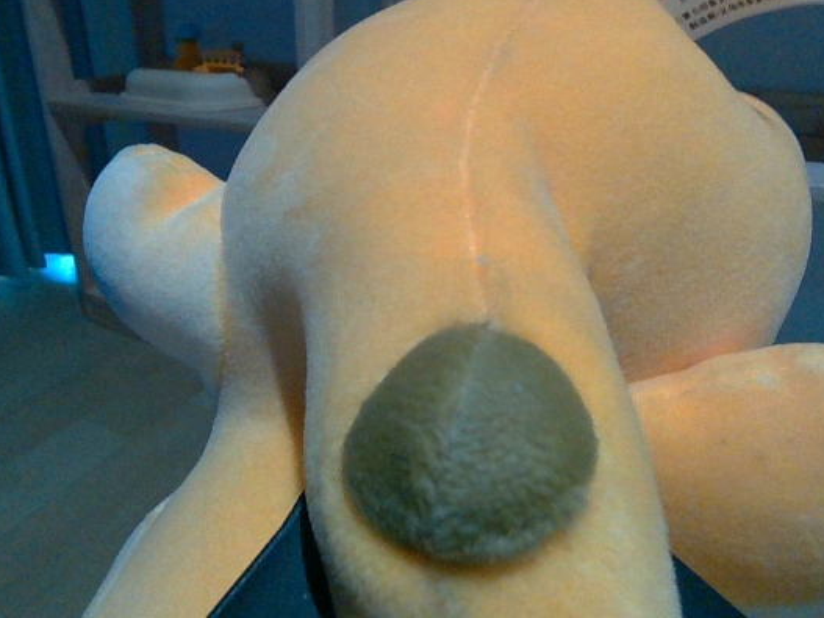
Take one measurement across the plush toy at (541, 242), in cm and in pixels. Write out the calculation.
Physical size ~ 14.6 cm
Edges: (100, 242), (809, 242)
Size in the image = 809 - 100 = 709 px
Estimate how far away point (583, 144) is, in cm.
9.9
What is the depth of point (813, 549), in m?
0.088
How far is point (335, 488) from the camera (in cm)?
6.8
